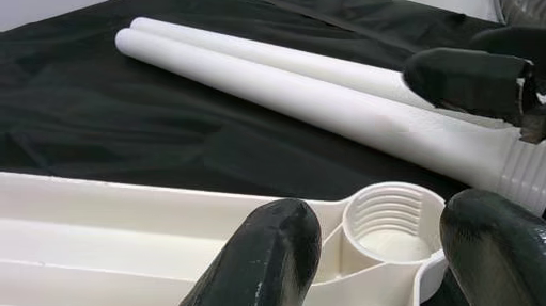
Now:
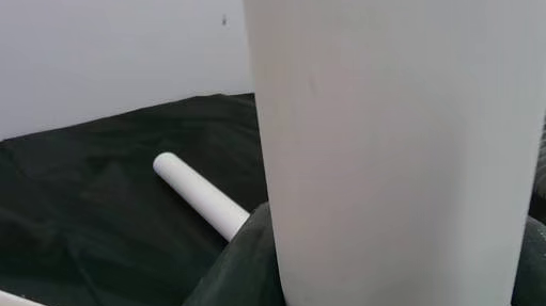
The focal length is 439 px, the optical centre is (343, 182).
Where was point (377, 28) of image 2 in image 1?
out of view
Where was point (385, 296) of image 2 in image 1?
out of view
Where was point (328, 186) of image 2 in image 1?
out of view
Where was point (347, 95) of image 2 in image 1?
out of view
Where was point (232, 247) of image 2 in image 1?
on the gripper
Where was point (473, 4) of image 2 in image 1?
out of view
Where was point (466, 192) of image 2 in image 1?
out of view
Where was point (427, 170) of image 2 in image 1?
out of view
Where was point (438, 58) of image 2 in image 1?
out of view
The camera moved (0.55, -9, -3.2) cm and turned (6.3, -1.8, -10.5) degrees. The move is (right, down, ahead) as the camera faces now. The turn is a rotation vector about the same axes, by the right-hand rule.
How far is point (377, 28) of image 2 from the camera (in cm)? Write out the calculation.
In image 1: out of view, so can't triangulate
Depth by eye ≈ 5.3 cm
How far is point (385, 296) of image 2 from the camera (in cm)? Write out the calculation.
In image 1: out of view, so can't triangulate
Depth by eye ≈ 5.7 cm
